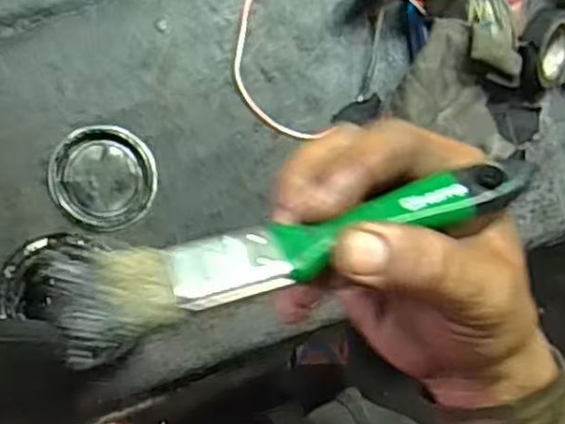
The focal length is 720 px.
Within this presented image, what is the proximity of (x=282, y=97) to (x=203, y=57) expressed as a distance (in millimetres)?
66

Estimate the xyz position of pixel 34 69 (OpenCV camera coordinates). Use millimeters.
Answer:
(-179, -99, 559)

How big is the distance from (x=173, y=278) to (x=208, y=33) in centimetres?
37.2

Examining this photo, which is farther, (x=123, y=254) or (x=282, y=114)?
(x=282, y=114)

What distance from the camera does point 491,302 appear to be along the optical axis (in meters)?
0.250

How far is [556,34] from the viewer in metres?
0.575

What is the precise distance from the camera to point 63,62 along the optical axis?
1.836 ft

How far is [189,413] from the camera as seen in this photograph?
1319 mm

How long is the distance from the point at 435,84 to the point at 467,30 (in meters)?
0.042

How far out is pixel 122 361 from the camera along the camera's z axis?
54.5cm

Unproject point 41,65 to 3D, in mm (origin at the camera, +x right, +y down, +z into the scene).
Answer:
(-174, -103, 559)

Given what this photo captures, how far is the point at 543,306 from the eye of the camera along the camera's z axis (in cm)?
151.6

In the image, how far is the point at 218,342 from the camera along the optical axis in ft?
1.809

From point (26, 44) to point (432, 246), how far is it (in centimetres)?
41.8

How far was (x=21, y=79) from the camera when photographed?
55.8cm

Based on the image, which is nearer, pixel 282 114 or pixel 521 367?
pixel 521 367

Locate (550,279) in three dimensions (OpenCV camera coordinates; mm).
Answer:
(549, 139, 1443)

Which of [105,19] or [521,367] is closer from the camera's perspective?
[521,367]

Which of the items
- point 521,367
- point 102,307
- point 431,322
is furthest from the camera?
point 521,367

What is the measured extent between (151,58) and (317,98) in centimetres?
12.8

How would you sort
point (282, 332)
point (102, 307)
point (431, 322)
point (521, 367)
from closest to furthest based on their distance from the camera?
point (102, 307) < point (431, 322) < point (521, 367) < point (282, 332)

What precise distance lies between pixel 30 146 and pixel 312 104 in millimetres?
213

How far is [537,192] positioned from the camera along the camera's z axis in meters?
0.590
